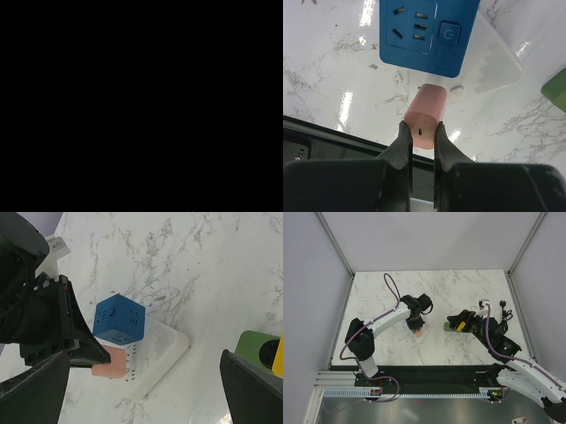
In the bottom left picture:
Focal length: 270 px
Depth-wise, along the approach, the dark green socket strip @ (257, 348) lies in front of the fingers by 4.3 inches.
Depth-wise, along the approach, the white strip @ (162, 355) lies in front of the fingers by 5.2 inches.
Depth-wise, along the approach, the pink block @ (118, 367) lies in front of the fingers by 4.6 inches.
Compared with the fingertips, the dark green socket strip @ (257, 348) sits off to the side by 5.5 inches right.
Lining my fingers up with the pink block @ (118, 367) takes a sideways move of 1.5 inches left.
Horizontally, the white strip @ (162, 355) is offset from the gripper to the right.
